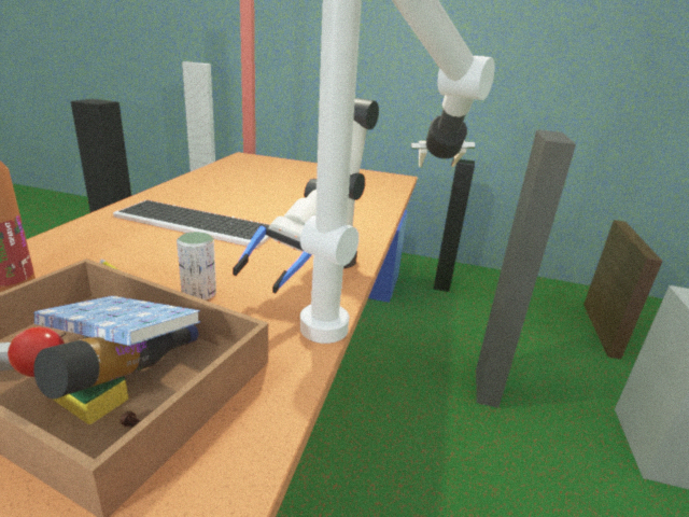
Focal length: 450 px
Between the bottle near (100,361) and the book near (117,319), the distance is 71 mm.
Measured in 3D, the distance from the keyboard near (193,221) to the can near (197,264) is 397 mm.
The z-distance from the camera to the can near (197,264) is 820 mm.
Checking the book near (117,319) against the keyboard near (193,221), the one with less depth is the book.
